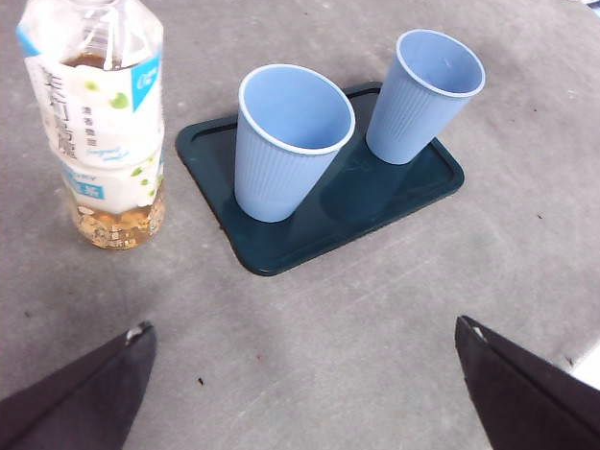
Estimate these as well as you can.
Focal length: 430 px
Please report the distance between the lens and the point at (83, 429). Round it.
Approximately 0.09 meters.

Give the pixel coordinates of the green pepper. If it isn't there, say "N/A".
N/A

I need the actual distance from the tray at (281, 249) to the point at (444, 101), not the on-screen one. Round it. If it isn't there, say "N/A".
It's about 0.18 meters.

